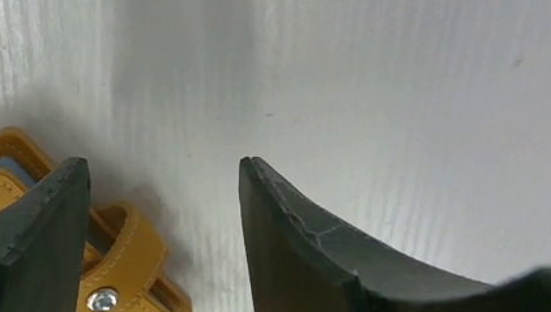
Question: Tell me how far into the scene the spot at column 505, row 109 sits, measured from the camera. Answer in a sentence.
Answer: Its depth is about 196 mm.

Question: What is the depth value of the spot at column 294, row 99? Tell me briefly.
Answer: Somewhere near 178 mm.

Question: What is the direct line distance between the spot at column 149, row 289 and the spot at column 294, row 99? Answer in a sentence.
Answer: They're about 75 mm apart.

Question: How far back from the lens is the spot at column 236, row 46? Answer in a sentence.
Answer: It's 164 mm away.

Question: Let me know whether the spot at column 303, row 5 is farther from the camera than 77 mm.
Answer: Yes.

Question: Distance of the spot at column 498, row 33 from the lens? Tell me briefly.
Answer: Looks like 179 mm.

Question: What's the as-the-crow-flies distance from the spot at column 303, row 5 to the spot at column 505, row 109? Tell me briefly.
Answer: About 78 mm, straight-line.

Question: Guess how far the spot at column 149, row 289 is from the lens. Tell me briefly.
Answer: 180 mm, roughly.

